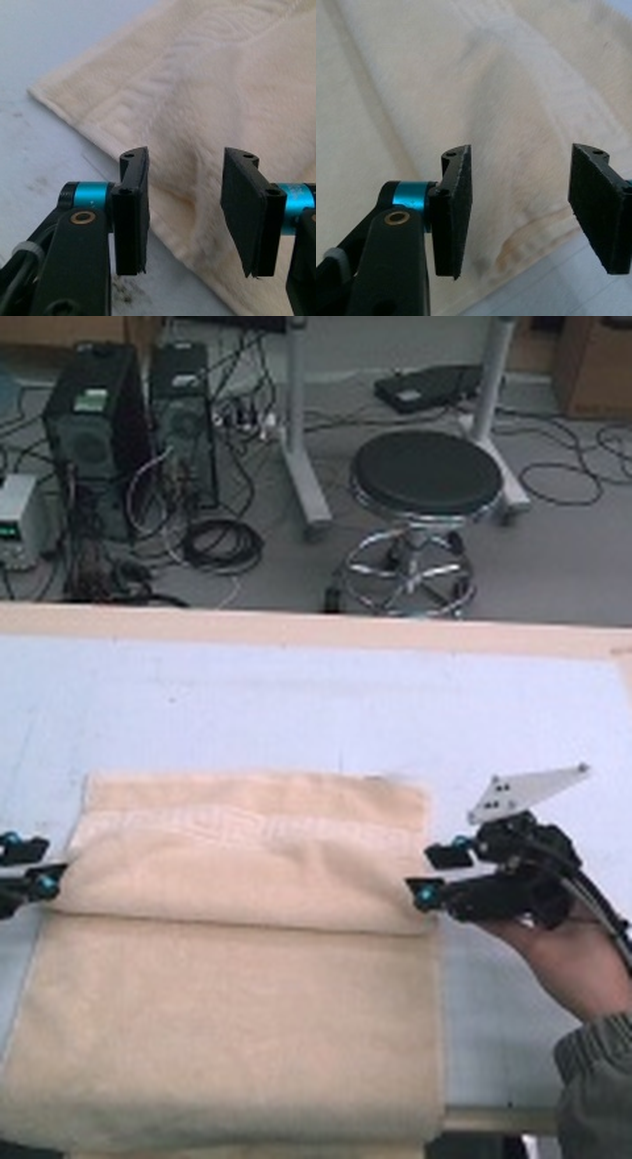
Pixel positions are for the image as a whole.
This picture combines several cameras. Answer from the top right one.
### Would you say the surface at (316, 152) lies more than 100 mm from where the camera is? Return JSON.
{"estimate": true}

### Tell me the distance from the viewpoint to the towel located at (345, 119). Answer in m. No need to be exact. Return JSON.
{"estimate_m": 0.21}

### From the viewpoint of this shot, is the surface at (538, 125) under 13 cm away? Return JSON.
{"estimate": false}

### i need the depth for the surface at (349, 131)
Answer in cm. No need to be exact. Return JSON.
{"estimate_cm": 20}

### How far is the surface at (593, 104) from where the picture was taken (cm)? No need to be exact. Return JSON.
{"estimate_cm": 18}

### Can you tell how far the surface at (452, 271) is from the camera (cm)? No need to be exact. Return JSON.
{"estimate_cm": 8}

